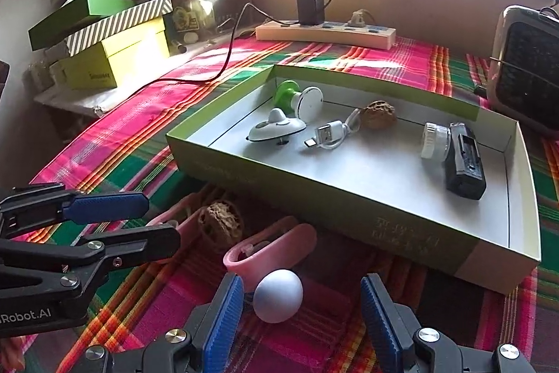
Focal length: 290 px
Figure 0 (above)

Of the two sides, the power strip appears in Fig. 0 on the right.
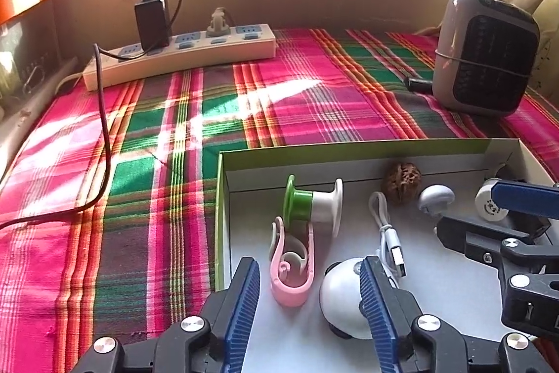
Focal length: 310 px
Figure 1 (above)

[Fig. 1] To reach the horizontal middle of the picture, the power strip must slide right.
